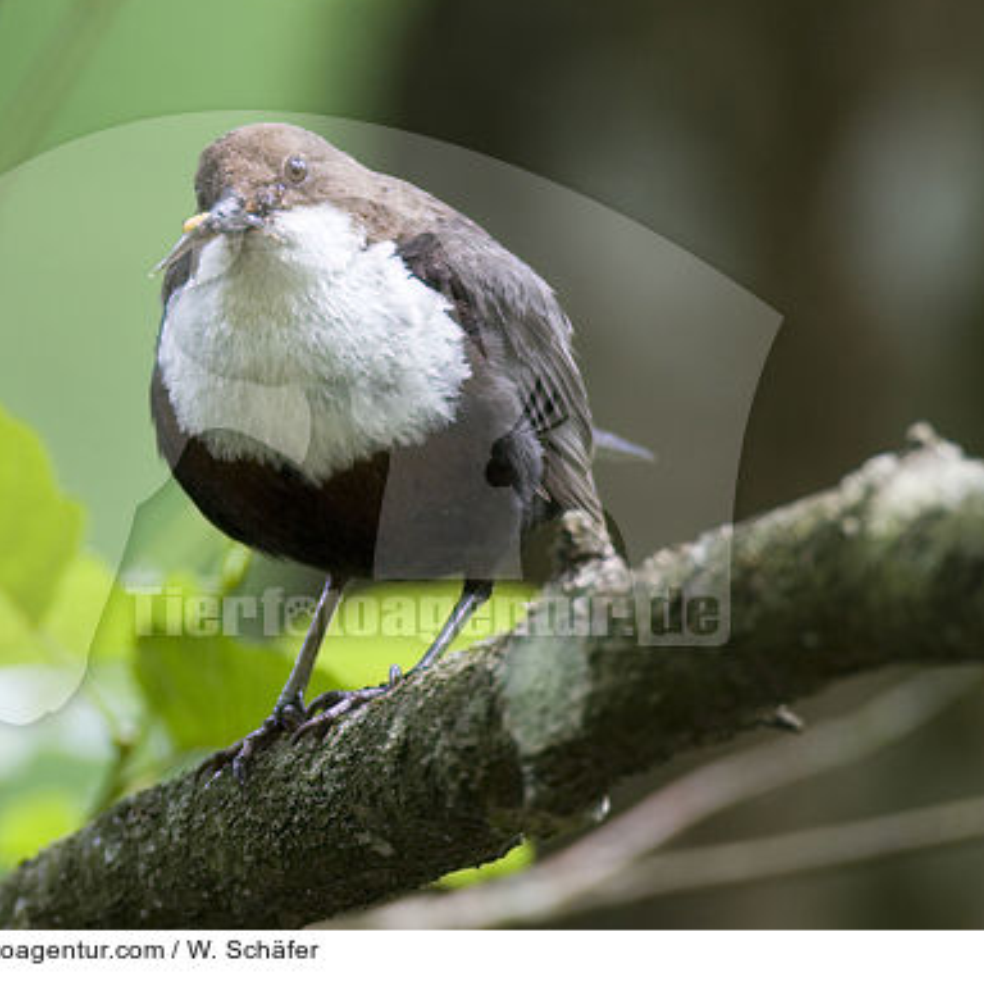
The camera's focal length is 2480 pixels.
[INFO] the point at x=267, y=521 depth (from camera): 50.0 cm
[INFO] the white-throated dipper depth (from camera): 47.4 cm
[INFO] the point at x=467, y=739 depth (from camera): 40.1 cm
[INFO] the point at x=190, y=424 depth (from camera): 48.9 cm
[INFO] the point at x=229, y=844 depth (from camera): 48.1 cm
